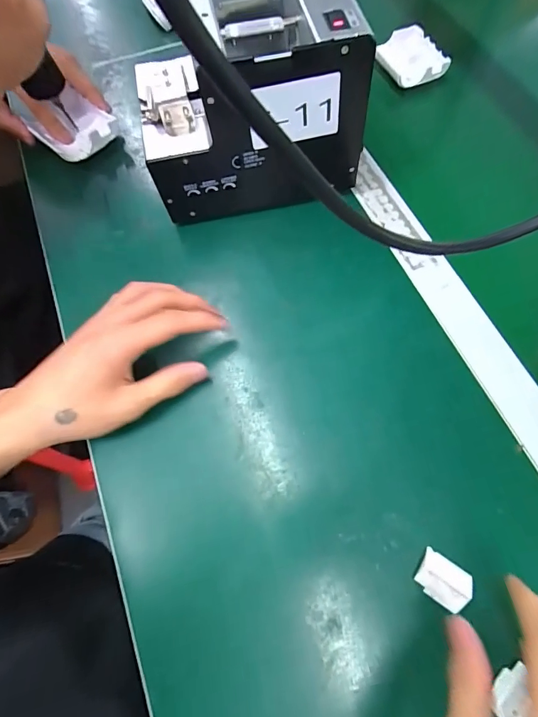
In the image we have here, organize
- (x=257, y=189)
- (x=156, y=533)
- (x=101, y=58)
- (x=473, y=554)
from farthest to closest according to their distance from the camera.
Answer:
(x=101, y=58) > (x=257, y=189) > (x=156, y=533) > (x=473, y=554)

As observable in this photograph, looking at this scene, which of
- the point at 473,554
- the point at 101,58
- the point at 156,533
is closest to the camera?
the point at 473,554

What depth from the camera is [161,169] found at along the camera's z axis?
317 mm

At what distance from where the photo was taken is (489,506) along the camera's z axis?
0.29 m

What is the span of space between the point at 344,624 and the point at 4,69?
16.81 inches

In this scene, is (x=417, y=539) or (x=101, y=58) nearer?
(x=417, y=539)

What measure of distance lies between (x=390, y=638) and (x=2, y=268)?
20.69 inches

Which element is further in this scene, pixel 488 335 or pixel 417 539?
pixel 488 335

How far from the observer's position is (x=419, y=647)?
0.861ft

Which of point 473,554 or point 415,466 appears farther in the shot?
point 415,466

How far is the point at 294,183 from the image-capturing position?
0.35 meters

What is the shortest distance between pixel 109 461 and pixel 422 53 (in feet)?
1.78

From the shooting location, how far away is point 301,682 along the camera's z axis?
27.1 cm

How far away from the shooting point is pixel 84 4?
1.817ft

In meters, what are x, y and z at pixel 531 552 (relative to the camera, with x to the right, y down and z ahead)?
(0.180, 0.131, 0.269)

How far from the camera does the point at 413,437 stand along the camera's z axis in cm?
32.2

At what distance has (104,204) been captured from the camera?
0.42 m

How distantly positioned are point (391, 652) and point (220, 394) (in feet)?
0.68

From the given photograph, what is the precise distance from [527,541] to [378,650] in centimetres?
12.3

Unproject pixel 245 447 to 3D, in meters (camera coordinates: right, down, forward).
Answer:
(-0.017, 0.066, 0.311)

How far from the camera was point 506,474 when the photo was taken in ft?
0.95

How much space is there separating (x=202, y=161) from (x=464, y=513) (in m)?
0.34

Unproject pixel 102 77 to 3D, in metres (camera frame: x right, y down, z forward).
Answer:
(-0.191, -0.324, 0.448)
